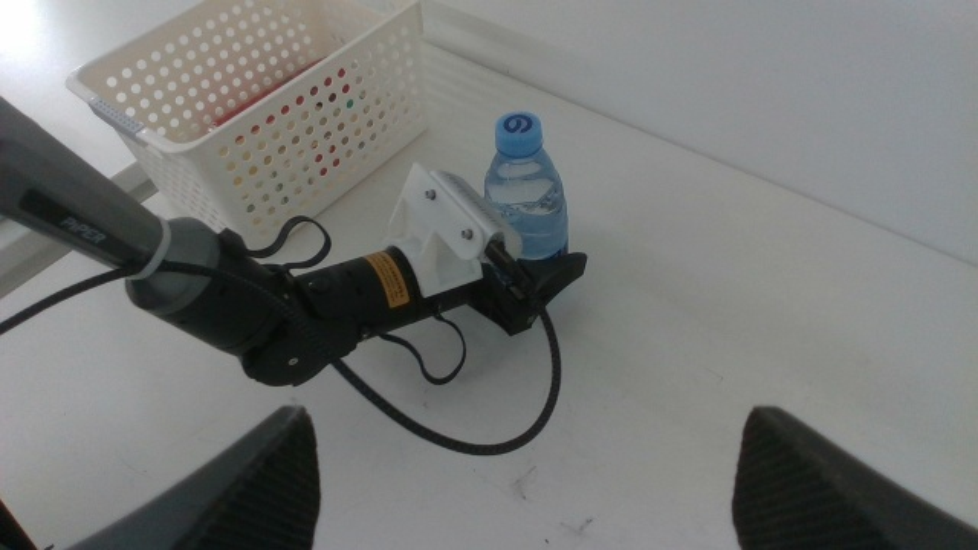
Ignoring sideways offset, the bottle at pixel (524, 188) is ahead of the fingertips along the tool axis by 370 millimetres.
